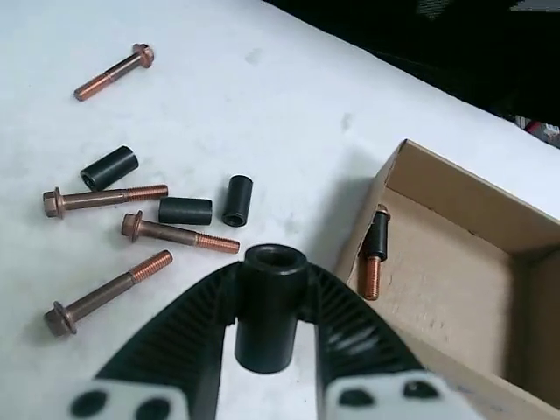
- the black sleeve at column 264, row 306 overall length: 4 cm
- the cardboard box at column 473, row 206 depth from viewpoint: 31 cm
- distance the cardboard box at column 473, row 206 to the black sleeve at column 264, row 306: 24 cm
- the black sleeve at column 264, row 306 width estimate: 2 cm
